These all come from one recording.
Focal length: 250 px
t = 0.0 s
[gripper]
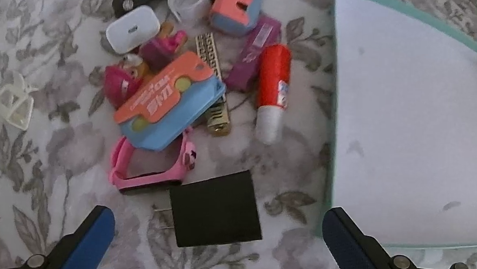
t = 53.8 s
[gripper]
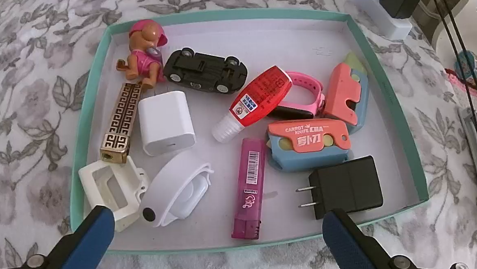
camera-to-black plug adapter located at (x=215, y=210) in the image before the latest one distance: 13.7 centimetres.
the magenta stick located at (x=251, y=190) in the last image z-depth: 18.1 centimetres.
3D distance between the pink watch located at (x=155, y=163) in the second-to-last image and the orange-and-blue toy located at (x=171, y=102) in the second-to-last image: 5.1 centimetres.
